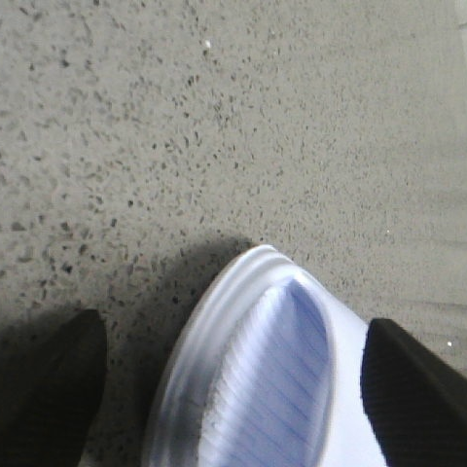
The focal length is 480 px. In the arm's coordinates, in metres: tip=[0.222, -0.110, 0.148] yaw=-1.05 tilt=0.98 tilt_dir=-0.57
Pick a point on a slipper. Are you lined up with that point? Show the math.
Slipper: pixel (267, 389)
Spot straight below the gripper: (193, 341)
Offset right in the image ≈ 0.044 m
Offset up in the image ≈ -0.023 m
Image right, in the arm's axes = (cos(yaw), sin(yaw)) = (cos(-1.05), sin(-1.05)) = (0.498, -0.867)
Image up, in the arm's axes = (-sin(yaw), cos(yaw)) = (0.867, 0.498)
Move = offset right · image right + offset up · image up = 0.044 · (0.498, -0.867) + (-0.023) · (0.867, 0.498) = (0.002, -0.050) m
New position = tip + move = (0.222, -0.110) + (0.002, -0.050) = (0.224, -0.160) m
Distance to move = √(0.002² + (-0.050)²) = 0.050 m
Lined up (within 0.02 m)? 0.050 ≥ 0.02, so no
